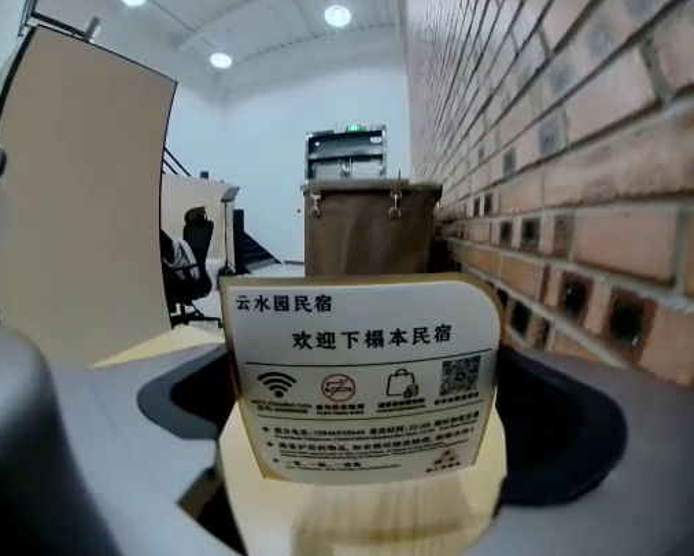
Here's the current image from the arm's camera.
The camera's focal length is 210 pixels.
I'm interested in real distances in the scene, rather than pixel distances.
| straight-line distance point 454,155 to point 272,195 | 4.7 m |
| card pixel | 362,368 |
